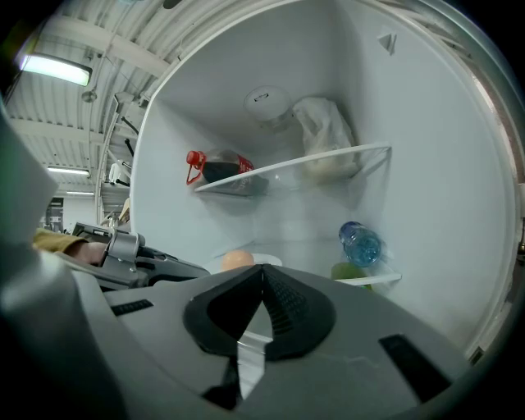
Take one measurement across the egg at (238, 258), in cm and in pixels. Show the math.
Actual size: about 5.7 cm
Endpoints: (221, 262), (252, 255)
Size in pixels = sqrt((252 - 221)^2 + (262 - 255)^2) = 32 px
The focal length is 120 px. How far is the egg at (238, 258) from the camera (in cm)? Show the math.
Depth = focal length * actual size / size in pixels = 120 * 5.7 / 32 = 21.4 cm
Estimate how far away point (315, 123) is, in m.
0.250
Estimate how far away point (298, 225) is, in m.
0.457
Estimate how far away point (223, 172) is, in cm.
27.6
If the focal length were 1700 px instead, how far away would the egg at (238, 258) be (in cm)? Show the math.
Depth = focal length * actual size / size in pixels = 1700 * 5.7 / 32 = 302.8 cm
